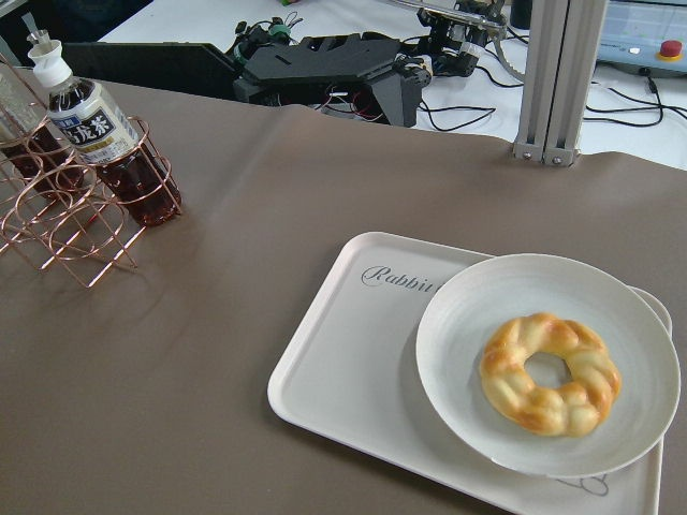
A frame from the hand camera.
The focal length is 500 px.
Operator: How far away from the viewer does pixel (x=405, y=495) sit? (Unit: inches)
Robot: It's about 14.8 in away.
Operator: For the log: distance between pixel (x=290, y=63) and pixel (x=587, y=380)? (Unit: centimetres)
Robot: Close to 62.7 cm.
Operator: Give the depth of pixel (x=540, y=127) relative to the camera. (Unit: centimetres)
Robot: Close to 54.0 cm.
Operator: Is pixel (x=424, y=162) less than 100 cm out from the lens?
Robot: Yes
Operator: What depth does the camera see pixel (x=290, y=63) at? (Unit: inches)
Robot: Maybe 30.7 in.
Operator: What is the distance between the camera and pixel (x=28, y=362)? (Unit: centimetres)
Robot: It's roughly 52.2 cm from the lens.
